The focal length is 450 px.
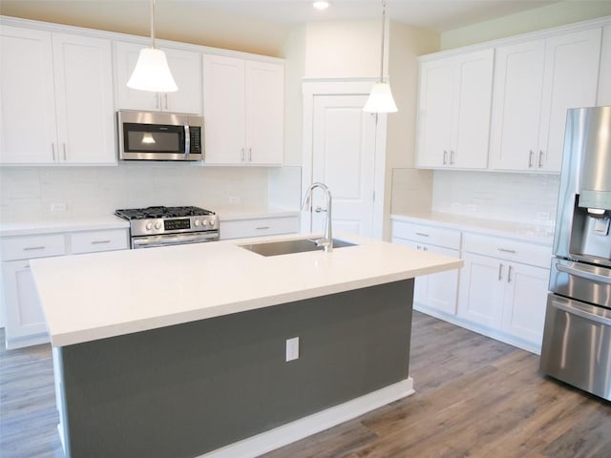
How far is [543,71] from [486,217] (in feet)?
4.71

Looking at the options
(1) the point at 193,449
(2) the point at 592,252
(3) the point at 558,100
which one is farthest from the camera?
(3) the point at 558,100

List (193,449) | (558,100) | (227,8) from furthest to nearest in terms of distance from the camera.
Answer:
(227,8)
(558,100)
(193,449)

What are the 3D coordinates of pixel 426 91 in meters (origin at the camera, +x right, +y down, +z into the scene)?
(1.21, -1.38, 4.49)

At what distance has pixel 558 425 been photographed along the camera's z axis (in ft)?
8.45

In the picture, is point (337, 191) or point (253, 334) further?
point (337, 191)

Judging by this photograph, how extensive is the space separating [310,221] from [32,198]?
8.27 feet

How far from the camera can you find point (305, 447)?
235cm

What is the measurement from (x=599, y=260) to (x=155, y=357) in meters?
2.69

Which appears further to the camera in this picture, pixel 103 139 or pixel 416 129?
pixel 416 129

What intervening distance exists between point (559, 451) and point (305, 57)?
3.77 m

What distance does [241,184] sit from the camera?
4953 millimetres

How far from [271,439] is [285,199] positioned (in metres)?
2.90

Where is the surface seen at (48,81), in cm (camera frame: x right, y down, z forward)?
(-199, -114, 347)

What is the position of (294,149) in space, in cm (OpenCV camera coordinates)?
(-11, -83, 466)

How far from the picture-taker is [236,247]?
9.05 feet

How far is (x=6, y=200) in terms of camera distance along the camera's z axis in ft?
12.2

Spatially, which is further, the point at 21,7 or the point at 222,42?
the point at 222,42

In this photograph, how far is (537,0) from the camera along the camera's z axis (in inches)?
148

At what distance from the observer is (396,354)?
284cm

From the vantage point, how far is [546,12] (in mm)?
3857

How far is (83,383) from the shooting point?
176 cm

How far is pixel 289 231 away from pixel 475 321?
6.52 feet
